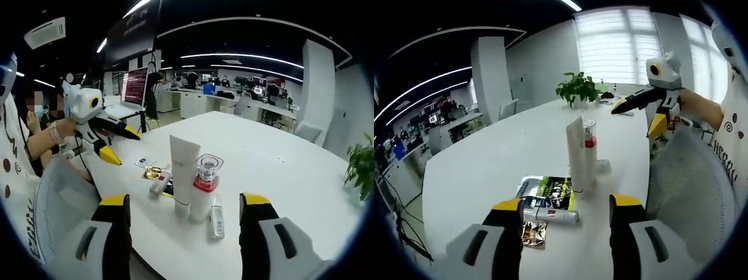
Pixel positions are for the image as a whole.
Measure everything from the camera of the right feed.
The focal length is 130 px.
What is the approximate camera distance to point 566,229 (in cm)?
20.1

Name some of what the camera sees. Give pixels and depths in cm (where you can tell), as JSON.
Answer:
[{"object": "white table", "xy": [490, 164], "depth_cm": 44.3}, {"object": "silver tube", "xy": [554, 215], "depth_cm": 20.9}, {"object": "small clear bottle", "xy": [602, 166]}, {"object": "white tube", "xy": [577, 153], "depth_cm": 20.6}, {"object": "red band", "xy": [590, 141]}, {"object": "potted plant", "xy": [577, 87], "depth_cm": 95.6}]

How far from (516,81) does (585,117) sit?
334.7cm

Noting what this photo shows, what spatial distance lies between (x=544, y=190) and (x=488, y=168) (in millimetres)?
263

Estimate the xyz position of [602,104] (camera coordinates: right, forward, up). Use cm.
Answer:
(41.4, 117.3, 35.9)

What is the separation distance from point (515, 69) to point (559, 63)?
5.054ft

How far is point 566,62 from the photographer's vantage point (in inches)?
94.43

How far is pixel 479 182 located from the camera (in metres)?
0.346

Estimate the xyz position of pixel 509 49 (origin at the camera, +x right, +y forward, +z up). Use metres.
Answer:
(-1.701, 2.998, 2.928)

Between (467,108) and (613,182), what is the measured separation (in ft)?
20.215

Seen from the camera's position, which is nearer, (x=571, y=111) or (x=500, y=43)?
(x=571, y=111)

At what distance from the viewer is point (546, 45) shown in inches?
94.62

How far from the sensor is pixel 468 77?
4250mm

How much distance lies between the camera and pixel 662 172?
0.246 metres

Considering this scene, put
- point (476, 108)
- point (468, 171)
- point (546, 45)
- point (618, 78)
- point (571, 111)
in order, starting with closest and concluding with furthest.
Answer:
point (468, 171), point (571, 111), point (618, 78), point (546, 45), point (476, 108)

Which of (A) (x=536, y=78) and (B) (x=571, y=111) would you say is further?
(A) (x=536, y=78)

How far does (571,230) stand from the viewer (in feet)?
0.653

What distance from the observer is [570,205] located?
0.256m
